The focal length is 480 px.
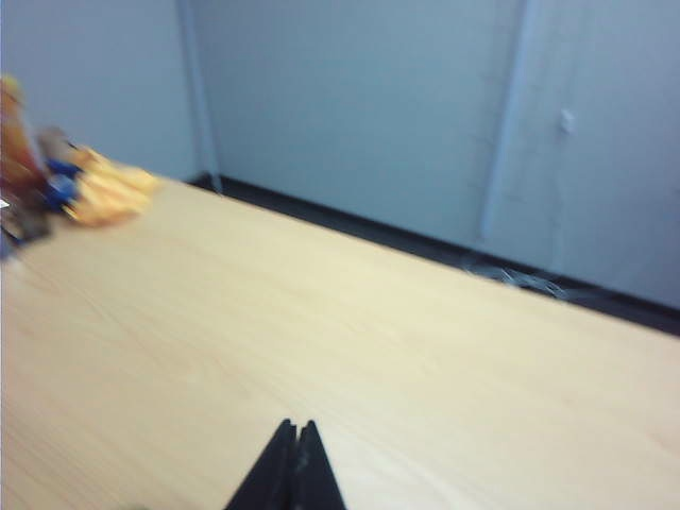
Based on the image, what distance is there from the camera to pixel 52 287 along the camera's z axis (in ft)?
2.542

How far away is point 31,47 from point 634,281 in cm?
272.8

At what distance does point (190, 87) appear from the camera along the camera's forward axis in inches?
111.45

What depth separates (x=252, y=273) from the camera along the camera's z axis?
0.811 meters

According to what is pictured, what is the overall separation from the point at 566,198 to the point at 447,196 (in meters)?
0.534

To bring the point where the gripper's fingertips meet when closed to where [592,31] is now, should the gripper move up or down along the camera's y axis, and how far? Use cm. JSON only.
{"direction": "up", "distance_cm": 82.8}

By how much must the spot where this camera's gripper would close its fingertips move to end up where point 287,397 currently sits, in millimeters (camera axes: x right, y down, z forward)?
(-61, 135, 481)

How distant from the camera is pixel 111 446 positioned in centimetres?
51.9

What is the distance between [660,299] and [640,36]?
1.052 m

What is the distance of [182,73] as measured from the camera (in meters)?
2.747

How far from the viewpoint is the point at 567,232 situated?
2106 millimetres

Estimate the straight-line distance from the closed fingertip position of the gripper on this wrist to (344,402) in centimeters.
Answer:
49.7

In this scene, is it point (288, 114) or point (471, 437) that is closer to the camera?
point (471, 437)

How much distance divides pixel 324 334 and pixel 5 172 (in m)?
0.769

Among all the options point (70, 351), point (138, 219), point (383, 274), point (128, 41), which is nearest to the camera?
point (70, 351)

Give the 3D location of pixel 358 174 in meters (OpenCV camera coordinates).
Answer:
(0.067, -0.421, 2.577)

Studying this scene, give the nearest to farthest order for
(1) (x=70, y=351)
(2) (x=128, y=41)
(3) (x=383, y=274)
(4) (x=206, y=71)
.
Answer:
(1) (x=70, y=351) → (3) (x=383, y=274) → (2) (x=128, y=41) → (4) (x=206, y=71)

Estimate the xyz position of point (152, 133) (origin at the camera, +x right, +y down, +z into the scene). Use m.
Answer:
(-1.080, -0.670, 2.707)

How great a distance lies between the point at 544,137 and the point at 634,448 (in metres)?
1.682

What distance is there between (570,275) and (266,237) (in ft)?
5.707

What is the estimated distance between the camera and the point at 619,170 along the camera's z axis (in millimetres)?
1879

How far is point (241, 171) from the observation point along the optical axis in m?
3.058

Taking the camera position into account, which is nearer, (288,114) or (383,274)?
(383,274)

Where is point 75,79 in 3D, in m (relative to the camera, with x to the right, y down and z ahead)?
(-1.248, -0.806, 2.242)

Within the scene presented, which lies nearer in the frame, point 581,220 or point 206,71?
point 581,220

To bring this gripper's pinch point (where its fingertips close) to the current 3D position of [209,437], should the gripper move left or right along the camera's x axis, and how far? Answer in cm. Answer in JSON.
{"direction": "left", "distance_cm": 14.0}

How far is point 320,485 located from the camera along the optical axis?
8.0 centimetres
